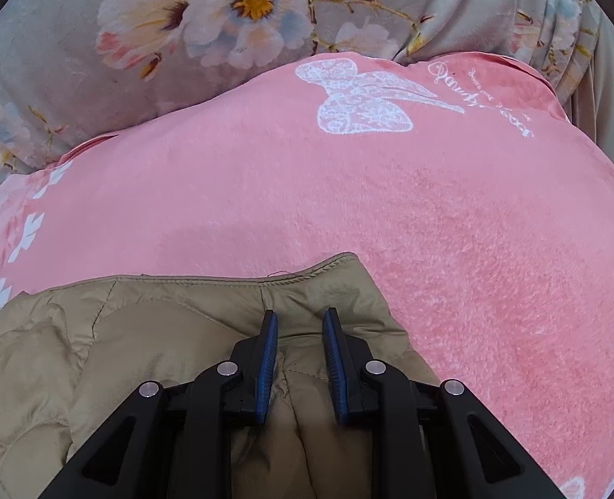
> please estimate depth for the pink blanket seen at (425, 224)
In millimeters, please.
roughly 159 millimeters
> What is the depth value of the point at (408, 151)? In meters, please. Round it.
roughly 0.21 meters
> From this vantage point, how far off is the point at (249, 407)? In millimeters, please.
roughly 63 millimeters
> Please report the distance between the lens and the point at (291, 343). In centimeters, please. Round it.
roughly 12 centimeters
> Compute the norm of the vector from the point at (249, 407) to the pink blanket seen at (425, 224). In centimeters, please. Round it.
roughly 15 centimeters
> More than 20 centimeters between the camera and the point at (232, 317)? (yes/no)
no
